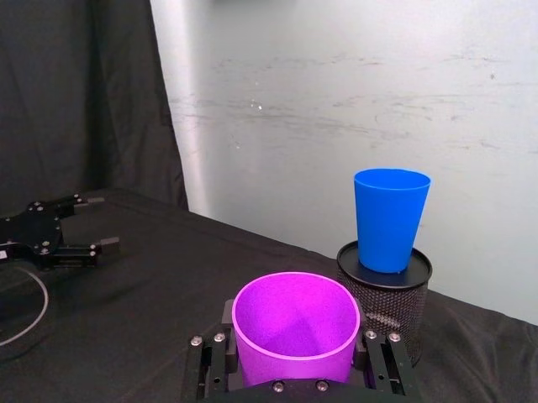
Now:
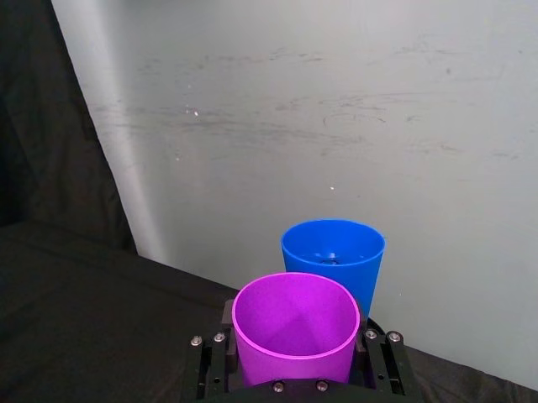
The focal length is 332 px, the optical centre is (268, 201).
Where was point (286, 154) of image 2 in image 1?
[338, 145]
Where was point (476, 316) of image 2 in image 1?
[505, 304]
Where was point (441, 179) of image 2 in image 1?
[479, 173]
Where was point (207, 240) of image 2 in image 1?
[255, 223]
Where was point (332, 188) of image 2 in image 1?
hidden
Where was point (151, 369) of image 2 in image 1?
[231, 289]
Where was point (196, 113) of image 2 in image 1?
[260, 107]
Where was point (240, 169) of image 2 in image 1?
[295, 158]
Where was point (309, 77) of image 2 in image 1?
[366, 79]
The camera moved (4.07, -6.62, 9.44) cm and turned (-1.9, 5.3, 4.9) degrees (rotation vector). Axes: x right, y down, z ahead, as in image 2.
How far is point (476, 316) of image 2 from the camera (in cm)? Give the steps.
Match in image 1: (505, 304)
Lens distortion: small
With the camera's turn undone = (505, 304) rotated by (1.9, -5.3, -4.9) degrees = (466, 268)
Disparity in y = 268 - 316 = -48 px
Pixels from centre = 268 - 201 = 67 px
Depth = (focal length * move down - pixels from centre * move ahead) / disparity = (332 * (-6.62) - 67 * 9.44) / (-48) = (-2197.84 - 632.48) / (-48) = -2830.32 / (-48) = 59.0 cm
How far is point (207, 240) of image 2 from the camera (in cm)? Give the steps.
Match in image 1: (255, 223)
Lens distortion: small
With the camera's turn undone = (255, 223) rotated by (1.9, -5.3, -4.9) degrees = (226, 214)
Disparity in y = 214 - 240 = -26 px
Pixels from centre = 214 - 201 = 13 px
Depth = (focal length * move down - pixels from centre * move ahead) / disparity = (332 * (-6.62) - 13 * 9.44) / (-26) = (-2197.84 - 122.72) / (-26) = -2320.56 / (-26) = 89.3 cm
